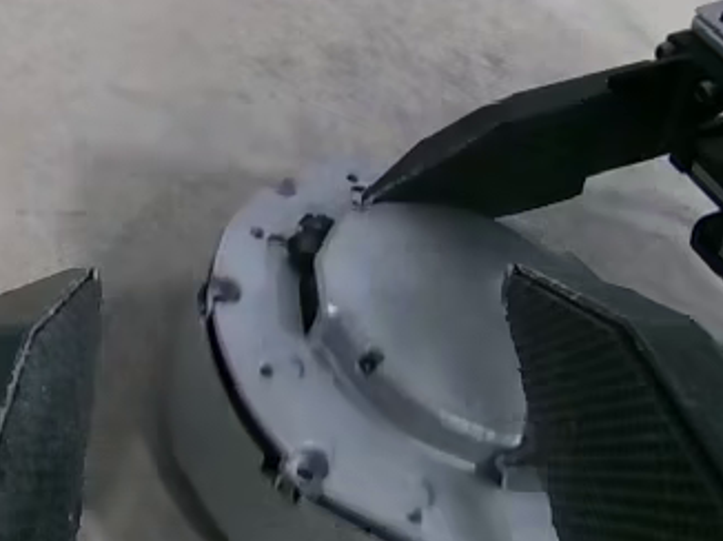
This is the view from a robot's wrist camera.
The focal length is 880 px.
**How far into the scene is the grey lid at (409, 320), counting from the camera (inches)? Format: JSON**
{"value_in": 4.4}

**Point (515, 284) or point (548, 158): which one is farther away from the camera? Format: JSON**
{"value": "point (548, 158)"}

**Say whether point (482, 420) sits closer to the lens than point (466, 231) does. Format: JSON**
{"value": true}

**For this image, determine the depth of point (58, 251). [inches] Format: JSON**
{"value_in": 5.2}

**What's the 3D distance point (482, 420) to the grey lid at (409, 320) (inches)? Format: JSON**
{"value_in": 0.7}

